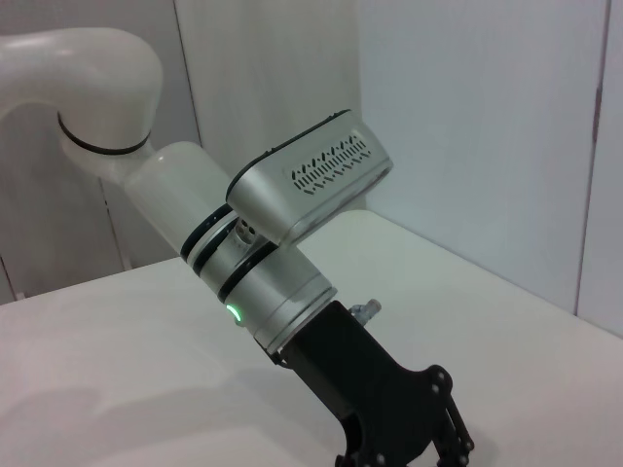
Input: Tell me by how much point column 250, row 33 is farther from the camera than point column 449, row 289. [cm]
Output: 87.6cm
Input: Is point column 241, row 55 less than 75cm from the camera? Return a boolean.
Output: false
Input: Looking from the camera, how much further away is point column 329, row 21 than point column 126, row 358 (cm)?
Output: 62.4cm
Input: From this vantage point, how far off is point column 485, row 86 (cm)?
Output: 62.1cm
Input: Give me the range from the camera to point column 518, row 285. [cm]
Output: 64.9cm
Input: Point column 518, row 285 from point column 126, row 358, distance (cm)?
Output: 41.7cm
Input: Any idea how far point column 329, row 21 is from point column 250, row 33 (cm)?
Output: 39.3cm
